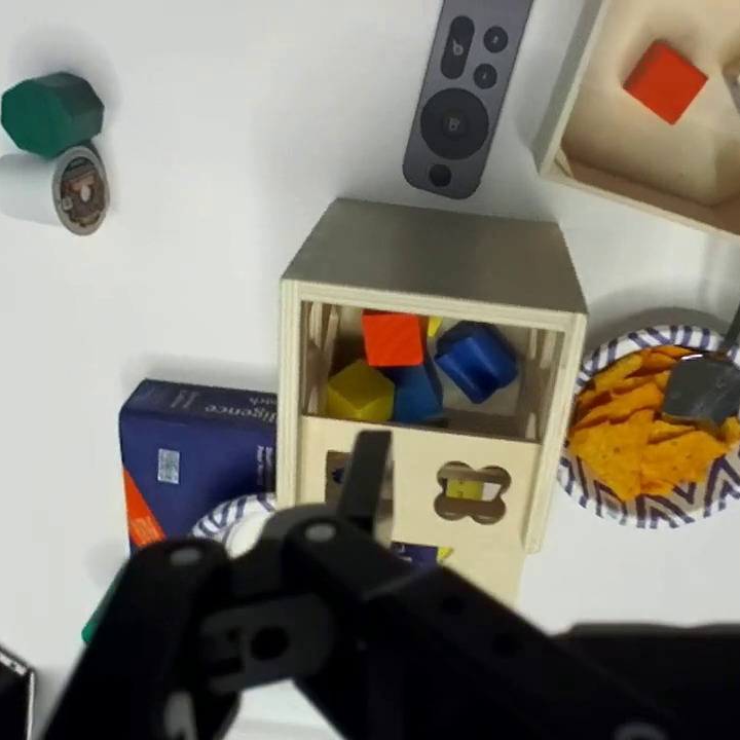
Numbering the items starting from the image's left edge, which gets number 1, the slim dark remote or the red block at (664,83)?
the slim dark remote
Moving from the green block at (52,109) to the slim dark remote, does the horizontal pixel coordinate increase?
yes
If this image were projected onto a thin translucent screen, which side of the red block at (664,83) would the green block at (52,109) seem to be on, left or right, to someone standing behind the screen?
right
